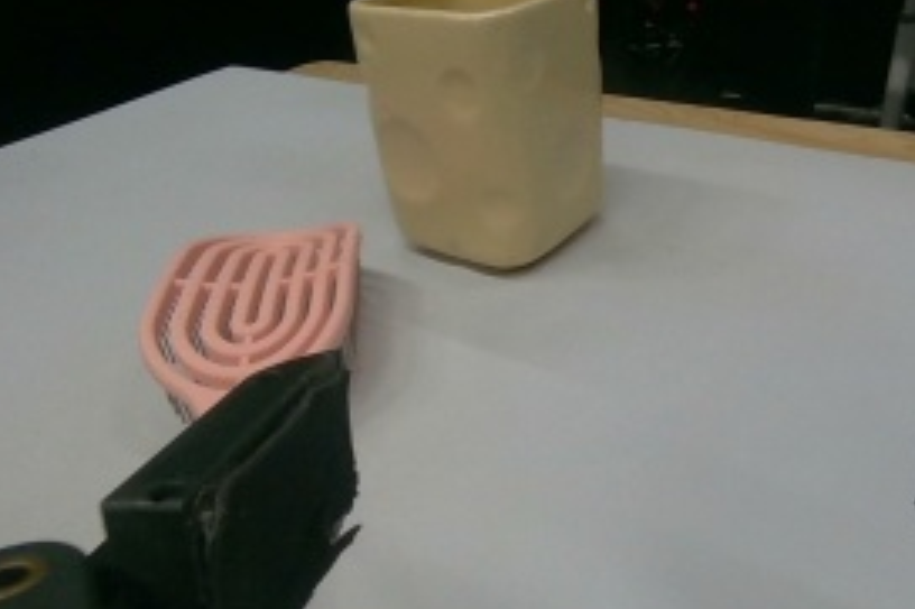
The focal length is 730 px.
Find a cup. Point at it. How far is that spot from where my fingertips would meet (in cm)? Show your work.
Where the fingertips would meet: at (622, 398), depth ≈ 11.2 cm
Cup: at (472, 38), depth ≈ 26.3 cm
Ahead = object depth - fingertip depth = 26.3 - 11.2 = 15.1 cm
Right of the fingertips ≈ -4.2 cm
Down from the fingertips ≈ -12.1 cm
Distance = √(ahead² + right² + down²) = √(15.1² + (-4.2)² + (-12.1)²) = 19.8 cm
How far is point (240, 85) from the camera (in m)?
0.600
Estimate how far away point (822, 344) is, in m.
0.274
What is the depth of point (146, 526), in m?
0.063
